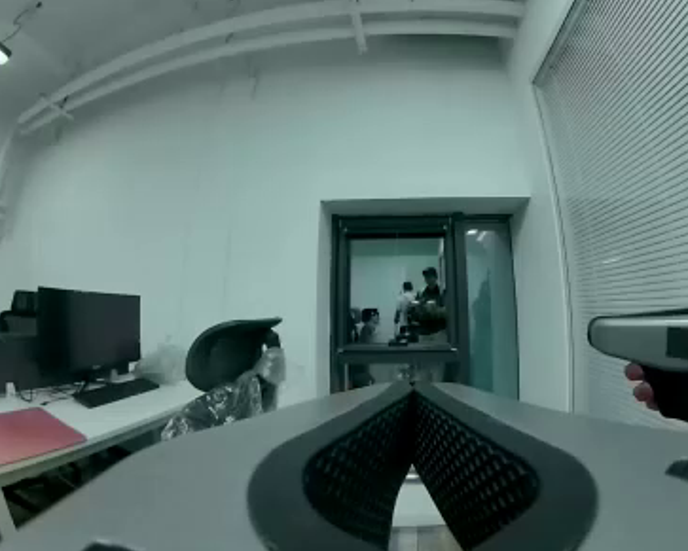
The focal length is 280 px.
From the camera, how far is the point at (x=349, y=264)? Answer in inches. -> 74.3 in.
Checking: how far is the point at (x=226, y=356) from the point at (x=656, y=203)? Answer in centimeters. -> 126.3 cm.
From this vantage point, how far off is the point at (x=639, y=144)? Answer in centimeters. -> 53.5 cm.
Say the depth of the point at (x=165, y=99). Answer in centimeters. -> 203.9 cm.
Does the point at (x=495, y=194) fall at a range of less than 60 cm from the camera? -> Nope.
